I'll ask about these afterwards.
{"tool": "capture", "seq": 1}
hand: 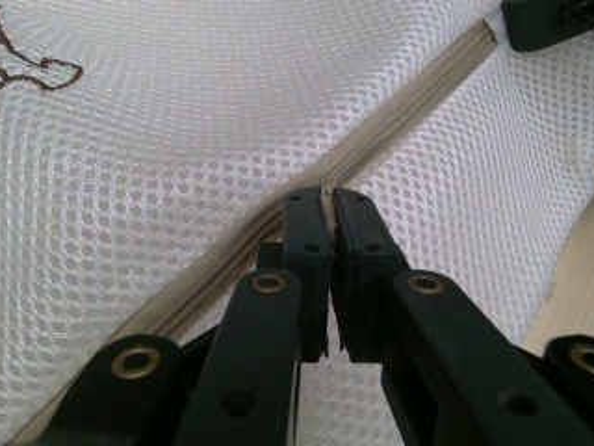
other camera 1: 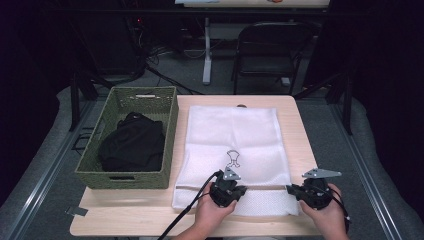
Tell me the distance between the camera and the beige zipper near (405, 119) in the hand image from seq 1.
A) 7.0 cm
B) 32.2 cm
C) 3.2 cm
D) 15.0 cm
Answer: D) 15.0 cm
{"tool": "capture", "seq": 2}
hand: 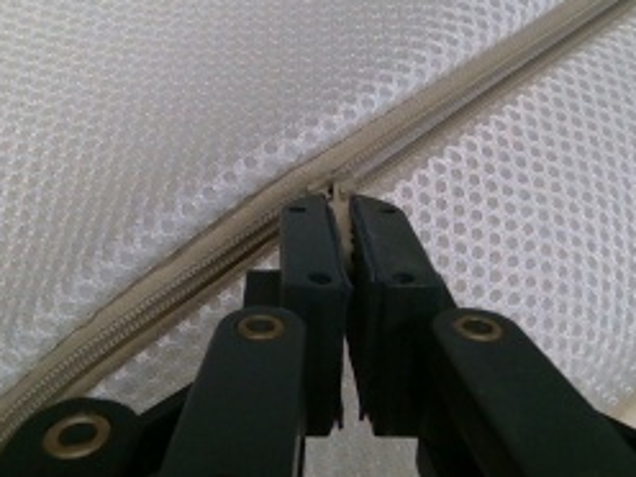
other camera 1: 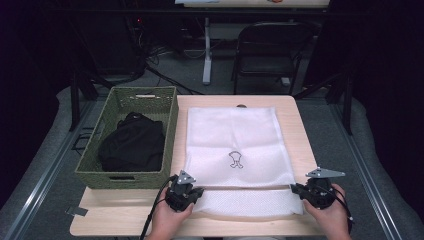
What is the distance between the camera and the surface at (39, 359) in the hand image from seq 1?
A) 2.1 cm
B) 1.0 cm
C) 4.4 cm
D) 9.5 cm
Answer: D) 9.5 cm
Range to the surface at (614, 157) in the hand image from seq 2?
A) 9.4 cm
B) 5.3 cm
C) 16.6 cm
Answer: C) 16.6 cm
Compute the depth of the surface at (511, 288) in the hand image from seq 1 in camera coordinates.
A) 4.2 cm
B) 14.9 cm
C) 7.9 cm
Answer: B) 14.9 cm
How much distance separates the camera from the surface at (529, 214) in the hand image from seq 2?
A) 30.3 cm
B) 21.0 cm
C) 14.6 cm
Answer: C) 14.6 cm
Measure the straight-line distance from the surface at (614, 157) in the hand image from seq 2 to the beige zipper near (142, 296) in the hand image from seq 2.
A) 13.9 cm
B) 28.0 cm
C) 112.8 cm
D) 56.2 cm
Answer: A) 13.9 cm
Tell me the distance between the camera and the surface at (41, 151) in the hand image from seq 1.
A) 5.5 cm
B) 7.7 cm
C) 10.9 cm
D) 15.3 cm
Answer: C) 10.9 cm
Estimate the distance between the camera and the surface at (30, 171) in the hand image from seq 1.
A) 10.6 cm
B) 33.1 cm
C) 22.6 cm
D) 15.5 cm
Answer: A) 10.6 cm
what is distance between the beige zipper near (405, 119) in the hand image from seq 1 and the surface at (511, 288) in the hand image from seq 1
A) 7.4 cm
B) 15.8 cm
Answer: A) 7.4 cm
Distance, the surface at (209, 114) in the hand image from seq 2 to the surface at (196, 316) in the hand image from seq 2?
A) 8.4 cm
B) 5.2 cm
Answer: B) 5.2 cm
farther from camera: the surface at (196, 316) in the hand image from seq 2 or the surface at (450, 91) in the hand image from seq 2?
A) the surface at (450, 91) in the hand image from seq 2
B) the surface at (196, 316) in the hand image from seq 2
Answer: A) the surface at (450, 91) in the hand image from seq 2
